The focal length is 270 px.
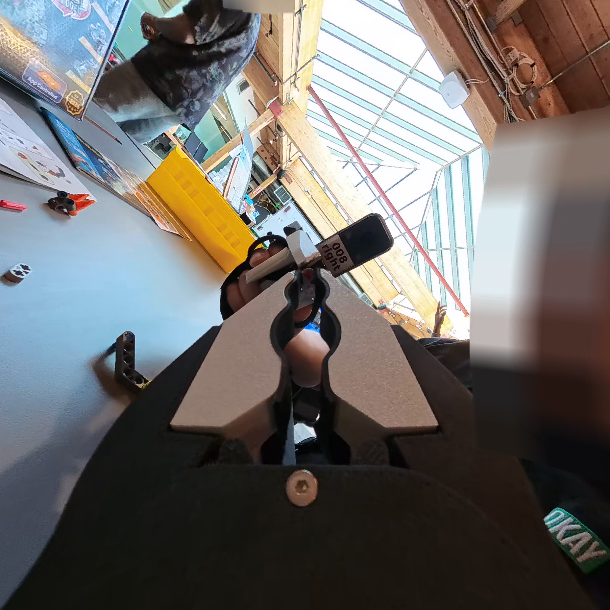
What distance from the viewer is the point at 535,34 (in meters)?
2.030

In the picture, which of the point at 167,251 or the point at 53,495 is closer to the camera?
the point at 53,495

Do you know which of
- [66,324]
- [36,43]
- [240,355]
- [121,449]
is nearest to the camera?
[121,449]

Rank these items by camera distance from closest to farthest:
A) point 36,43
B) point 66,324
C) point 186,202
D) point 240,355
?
1. point 240,355
2. point 66,324
3. point 36,43
4. point 186,202

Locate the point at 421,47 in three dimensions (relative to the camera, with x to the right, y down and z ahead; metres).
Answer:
(1.876, -4.149, 4.225)

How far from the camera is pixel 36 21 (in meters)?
0.277

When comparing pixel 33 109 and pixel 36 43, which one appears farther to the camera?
pixel 33 109

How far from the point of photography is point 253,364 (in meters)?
0.081

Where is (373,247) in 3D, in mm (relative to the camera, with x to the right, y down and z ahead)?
(76, -64, 295)

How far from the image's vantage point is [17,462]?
104 millimetres

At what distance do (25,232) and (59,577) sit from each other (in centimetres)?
22.3

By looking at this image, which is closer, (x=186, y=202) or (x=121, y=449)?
(x=121, y=449)

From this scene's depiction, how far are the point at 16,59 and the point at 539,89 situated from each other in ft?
10.197

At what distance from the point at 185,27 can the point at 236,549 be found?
5.384 feet

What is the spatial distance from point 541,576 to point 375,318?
0.222 ft

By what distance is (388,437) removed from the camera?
6.3 centimetres

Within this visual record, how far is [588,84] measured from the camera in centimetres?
197.8

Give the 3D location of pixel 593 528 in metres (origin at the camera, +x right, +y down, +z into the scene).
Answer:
(0.200, 0.154, 0.189)

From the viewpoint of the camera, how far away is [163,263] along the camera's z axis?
35.4cm

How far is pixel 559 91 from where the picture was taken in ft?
7.059

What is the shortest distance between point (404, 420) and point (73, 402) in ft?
0.506

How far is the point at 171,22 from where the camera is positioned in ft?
3.540

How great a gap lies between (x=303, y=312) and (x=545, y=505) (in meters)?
0.250
